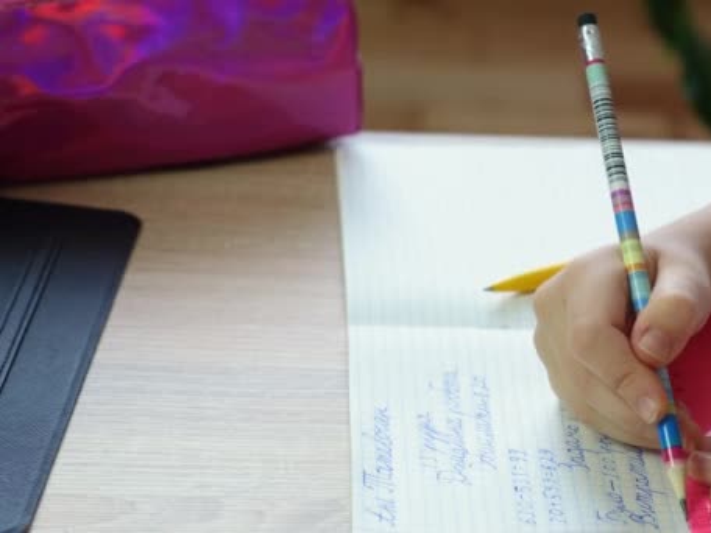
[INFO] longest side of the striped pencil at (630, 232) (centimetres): 16.5
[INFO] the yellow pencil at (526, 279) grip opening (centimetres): 0.7
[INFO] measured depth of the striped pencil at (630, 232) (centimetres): 59.7
